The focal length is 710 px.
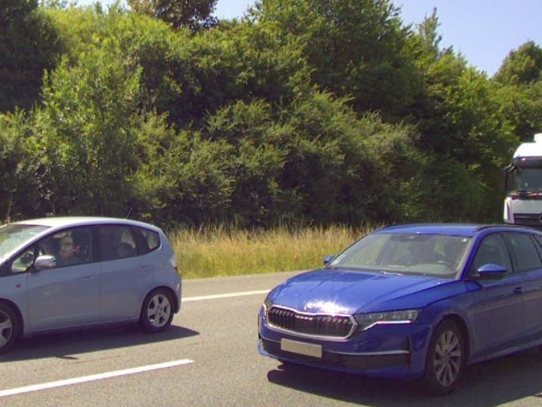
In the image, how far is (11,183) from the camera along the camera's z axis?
1967cm

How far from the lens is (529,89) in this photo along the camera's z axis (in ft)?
185

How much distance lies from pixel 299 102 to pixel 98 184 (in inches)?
492

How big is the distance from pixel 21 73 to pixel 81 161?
665cm

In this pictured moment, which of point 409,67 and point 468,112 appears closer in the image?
point 409,67

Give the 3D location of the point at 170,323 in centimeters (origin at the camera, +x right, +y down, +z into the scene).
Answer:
(-133, 153, 938)

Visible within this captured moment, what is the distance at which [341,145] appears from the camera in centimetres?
3027

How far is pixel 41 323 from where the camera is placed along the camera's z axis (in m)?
7.75

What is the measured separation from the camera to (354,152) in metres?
31.5

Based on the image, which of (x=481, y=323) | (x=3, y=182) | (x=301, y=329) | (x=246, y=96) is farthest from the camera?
(x=246, y=96)

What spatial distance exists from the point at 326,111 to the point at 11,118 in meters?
14.9

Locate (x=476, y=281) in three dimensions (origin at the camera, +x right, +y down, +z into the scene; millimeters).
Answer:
(1836, 701, 7118)

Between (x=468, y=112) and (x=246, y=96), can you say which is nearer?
(x=246, y=96)

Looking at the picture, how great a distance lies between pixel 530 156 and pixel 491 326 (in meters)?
16.2

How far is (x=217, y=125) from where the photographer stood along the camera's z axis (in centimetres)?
2745

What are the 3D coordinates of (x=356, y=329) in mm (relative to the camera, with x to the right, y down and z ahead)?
(691, 1024, 6245)

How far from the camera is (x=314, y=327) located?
6477mm

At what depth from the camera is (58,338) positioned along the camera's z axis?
8.37m

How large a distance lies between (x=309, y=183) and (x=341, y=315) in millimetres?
22566

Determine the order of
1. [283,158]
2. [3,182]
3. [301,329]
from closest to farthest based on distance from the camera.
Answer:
[301,329]
[3,182]
[283,158]

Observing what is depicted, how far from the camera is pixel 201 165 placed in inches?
962

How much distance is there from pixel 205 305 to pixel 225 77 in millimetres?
18816

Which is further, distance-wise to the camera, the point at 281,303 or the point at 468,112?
the point at 468,112
